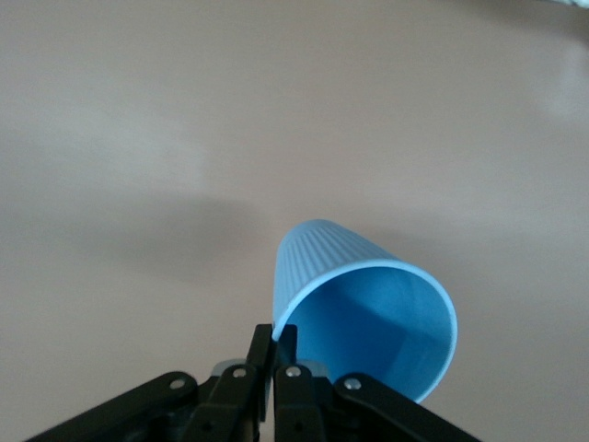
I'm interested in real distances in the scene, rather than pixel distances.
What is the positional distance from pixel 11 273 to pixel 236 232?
0.758 ft

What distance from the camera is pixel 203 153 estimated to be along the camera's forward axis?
0.36 m

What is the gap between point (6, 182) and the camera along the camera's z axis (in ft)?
1.15

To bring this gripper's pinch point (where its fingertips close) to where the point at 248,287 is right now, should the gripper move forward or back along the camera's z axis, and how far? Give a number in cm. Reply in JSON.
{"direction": "forward", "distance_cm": 21.1}

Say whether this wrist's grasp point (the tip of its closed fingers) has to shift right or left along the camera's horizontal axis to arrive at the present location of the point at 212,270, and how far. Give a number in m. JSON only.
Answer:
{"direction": "left", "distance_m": 0.078}

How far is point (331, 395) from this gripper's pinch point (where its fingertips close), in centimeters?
5.7

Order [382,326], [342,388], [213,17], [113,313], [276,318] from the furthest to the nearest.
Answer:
[113,313] → [213,17] → [382,326] → [276,318] → [342,388]

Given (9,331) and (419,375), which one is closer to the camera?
(419,375)

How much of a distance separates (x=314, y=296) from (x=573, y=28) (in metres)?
0.39

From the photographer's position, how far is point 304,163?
0.36m

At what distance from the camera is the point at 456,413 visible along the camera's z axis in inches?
15.96

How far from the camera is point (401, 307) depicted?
0.633ft

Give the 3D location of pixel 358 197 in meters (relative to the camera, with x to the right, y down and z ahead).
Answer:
(0.064, -0.029, 0.372)

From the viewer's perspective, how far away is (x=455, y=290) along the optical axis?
390 mm

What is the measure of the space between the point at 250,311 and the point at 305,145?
0.18 m

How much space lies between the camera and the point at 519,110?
1.220ft

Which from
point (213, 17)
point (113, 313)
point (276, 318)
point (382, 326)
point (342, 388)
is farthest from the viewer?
point (113, 313)

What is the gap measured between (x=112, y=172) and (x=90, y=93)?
3.09 inches

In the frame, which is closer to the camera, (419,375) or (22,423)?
(419,375)

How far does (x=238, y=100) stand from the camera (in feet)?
1.16

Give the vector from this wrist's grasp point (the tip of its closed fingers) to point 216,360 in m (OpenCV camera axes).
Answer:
(-0.076, 0.083, 0.218)

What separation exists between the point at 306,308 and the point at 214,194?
0.17 meters

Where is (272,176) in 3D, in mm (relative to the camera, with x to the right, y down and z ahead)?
(-25, -50, 364)

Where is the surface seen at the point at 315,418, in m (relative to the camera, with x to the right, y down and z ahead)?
(0.004, 0.049, 0.089)

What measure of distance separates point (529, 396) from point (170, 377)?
453 mm

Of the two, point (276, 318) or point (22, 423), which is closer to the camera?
point (276, 318)

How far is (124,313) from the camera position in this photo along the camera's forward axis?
0.37 metres
